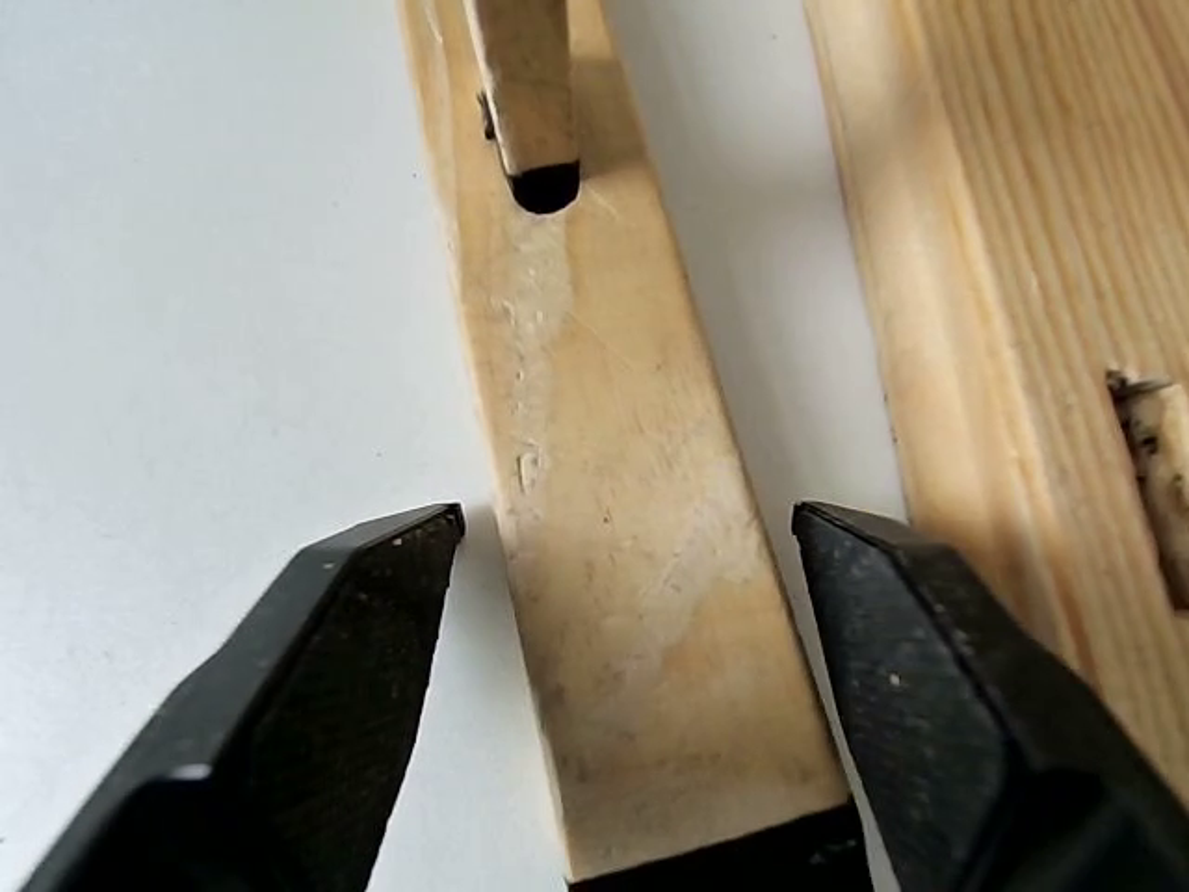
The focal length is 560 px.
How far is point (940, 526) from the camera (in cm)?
10.5
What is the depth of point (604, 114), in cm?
9.7
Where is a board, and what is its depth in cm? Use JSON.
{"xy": [682, 725], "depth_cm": 7.8}
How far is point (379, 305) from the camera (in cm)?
10.8
